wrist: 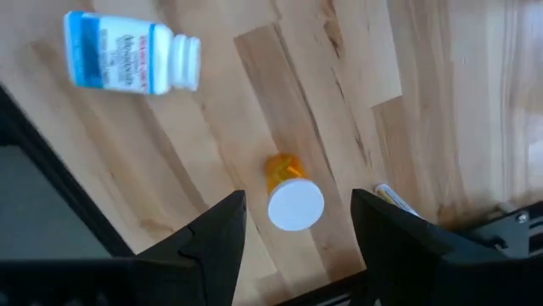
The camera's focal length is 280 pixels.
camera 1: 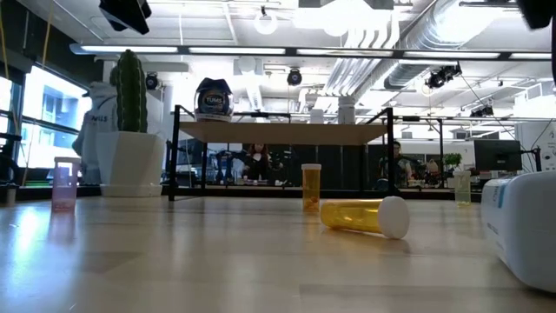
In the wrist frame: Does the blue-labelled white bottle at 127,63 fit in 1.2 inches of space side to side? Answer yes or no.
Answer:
no
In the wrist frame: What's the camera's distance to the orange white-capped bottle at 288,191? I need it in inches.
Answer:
The orange white-capped bottle at 288,191 sits about 8.2 inches away.
